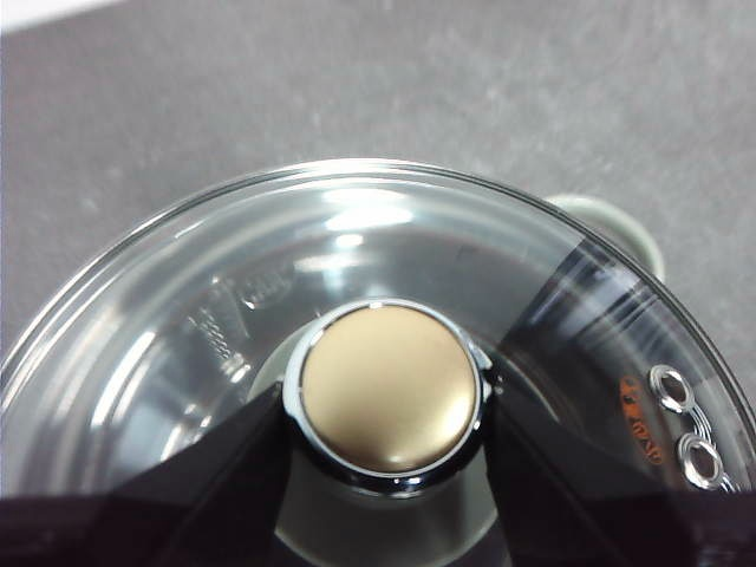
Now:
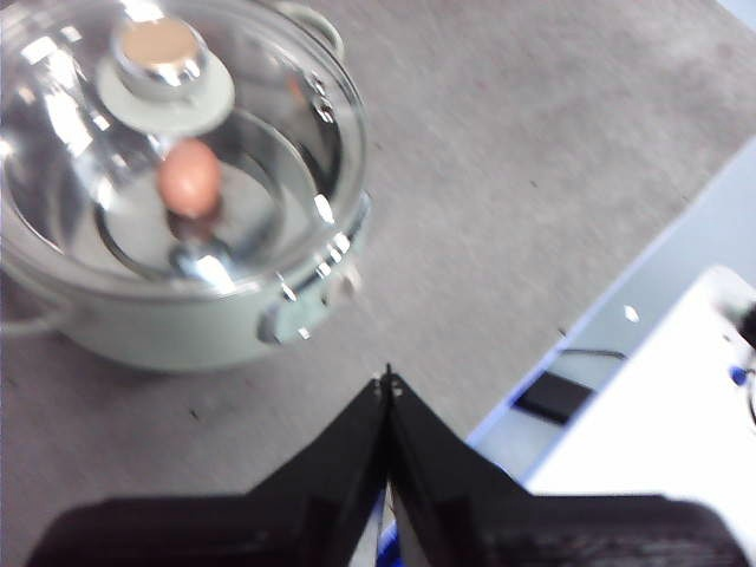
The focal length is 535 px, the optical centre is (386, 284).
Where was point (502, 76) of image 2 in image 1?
out of view
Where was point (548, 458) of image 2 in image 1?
out of view
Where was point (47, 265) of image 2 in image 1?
out of view
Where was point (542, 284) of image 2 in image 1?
out of view
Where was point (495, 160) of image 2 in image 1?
out of view
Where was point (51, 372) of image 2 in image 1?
out of view
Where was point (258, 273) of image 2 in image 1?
out of view
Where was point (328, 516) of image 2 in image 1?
on the gripper
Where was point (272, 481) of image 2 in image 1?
on the gripper
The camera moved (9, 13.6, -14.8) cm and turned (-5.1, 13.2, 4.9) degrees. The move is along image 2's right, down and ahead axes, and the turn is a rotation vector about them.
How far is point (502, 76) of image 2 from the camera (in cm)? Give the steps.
In image 1: out of view, so can't triangulate
Estimated depth: about 62.5 cm
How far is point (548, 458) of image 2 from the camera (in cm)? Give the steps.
In image 1: out of view, so can't triangulate
Estimated depth: about 44.7 cm
